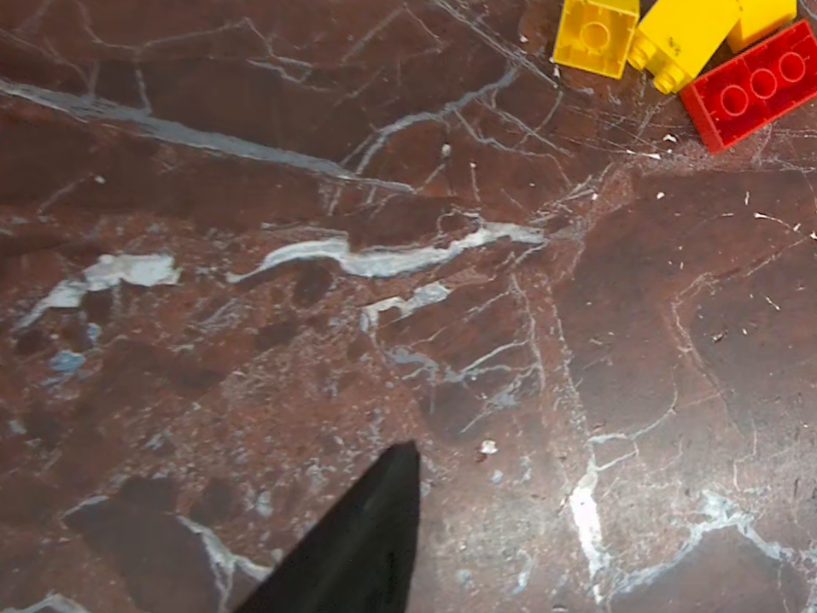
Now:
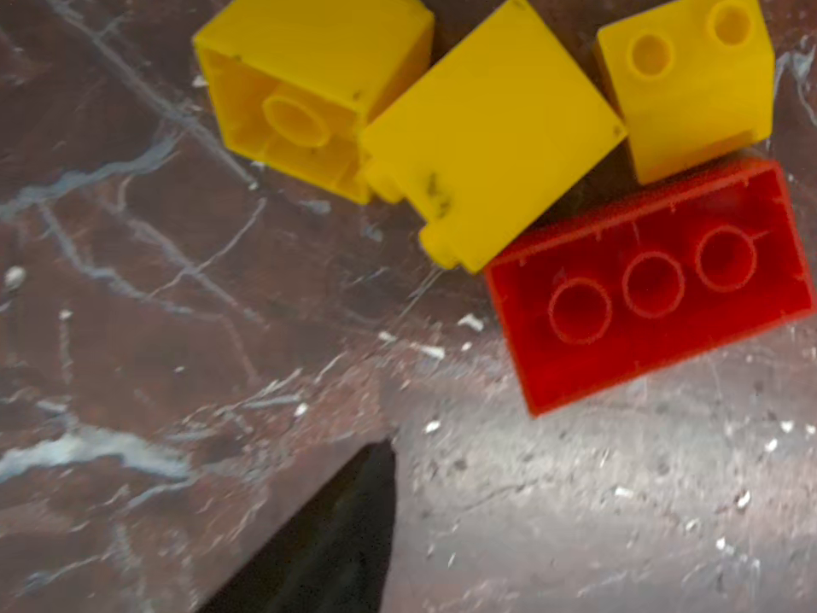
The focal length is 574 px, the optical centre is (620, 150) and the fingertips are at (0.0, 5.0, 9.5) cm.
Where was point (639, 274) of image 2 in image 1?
[756, 79]
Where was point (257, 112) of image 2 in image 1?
[579, 33]
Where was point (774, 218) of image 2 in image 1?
[809, 45]
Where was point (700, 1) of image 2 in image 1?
out of view
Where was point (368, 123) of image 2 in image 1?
[640, 20]
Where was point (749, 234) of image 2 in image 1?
[800, 54]
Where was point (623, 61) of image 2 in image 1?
out of view
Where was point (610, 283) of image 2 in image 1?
[745, 85]
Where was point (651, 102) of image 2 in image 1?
out of view
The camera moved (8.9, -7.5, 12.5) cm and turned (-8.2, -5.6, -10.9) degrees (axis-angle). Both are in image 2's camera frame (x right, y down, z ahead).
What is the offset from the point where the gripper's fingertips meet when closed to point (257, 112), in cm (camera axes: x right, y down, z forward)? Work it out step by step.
Same point in image 1: (579, 33)
Lens distortion: small
Corrected for the turn = (579, 33) rotated by (8.2, 5.6, 10.9) degrees = (666, -56)
Disparity in x = 666 − 257 = 409 px
Pixels from centre = 666 − 620 = 46 px
Depth = (focal length × move right − pixels from centre × move ahead) / disparity = (574 × 8.9 − 46 × 12.5) / 409 = (5108.6 − 575) / 409 = 4533.6 / 409 = 11.1 cm
Right of the camera = (x − centre x) × depth / focal length = (257 − 620) × 11.1 / 574 = -7.0 cm
Down from the camera = (y − centre y) × depth / focal length = (112 − 150) × 11.1 / 574 = -0.7 cm
From the fingertips = (right, down, depth) − fingertips = (-7.0, -0.7, 11.1) − (0.0, 5.0, 9.5) = (-7.0, -5.7, 1.6) cm
If I closed now, would that point be between the fingertips? no
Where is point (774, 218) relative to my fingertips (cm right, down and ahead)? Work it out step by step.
Same point in image 1: (809, 45)
Lens distortion: small, but non-square pixels can throw off triangulation
Estimated depth ≈ 12.1 cm
Right of the camera = (x − centre x) × depth / focal length = (774 − 620) × 12.1 / 574 = 3.2 cm
Down from the camera = (y − centre y) × depth / focal length = (218 − 150) × 12.1 / 574 = 1.4 cm
From the fingertips = (right, down, depth) − fingertips = (3.2, 1.4, 12.1) − (0.0, 5.0, 9.5) = (3.2, -3.6, 2.6) cm
If I closed now, would that point be between the fingertips? no
